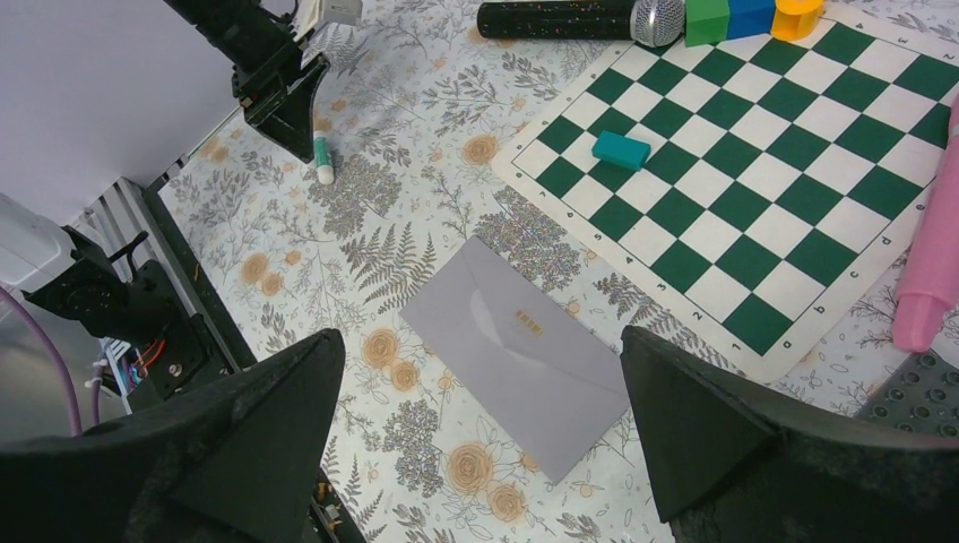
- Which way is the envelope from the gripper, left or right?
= right
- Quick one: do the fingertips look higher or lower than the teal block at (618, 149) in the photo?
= lower
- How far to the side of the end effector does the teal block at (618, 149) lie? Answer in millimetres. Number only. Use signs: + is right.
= 127
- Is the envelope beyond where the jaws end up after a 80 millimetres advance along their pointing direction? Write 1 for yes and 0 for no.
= 1
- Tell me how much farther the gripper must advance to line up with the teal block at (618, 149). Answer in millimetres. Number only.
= 308
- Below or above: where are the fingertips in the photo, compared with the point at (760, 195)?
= below
